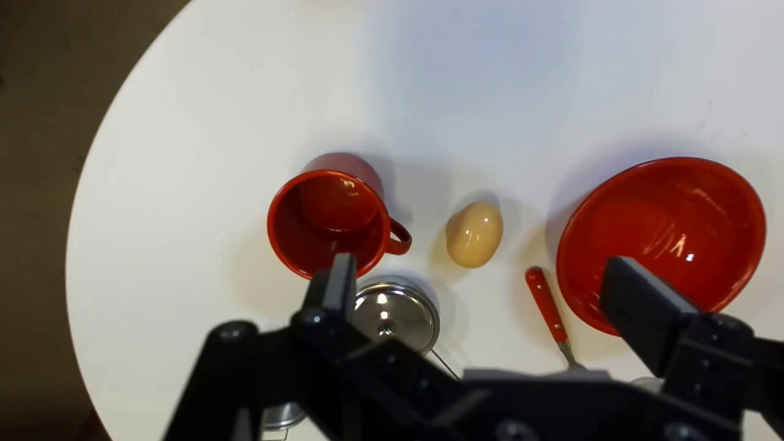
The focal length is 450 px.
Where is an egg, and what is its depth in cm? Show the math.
Location: (476, 235)
Edges: (447, 253), (502, 216)
Size in pixels = √((502 − 447)² + (253 − 216)²) = 66 px
Actual size ≈ 5.8 cm
Distance = focal length × actual size ÷ size in pixels = 450 × 5.8 ÷ 66 = 39.5 cm
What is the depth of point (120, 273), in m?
0.446
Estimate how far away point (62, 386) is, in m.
1.613
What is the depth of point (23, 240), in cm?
138.4
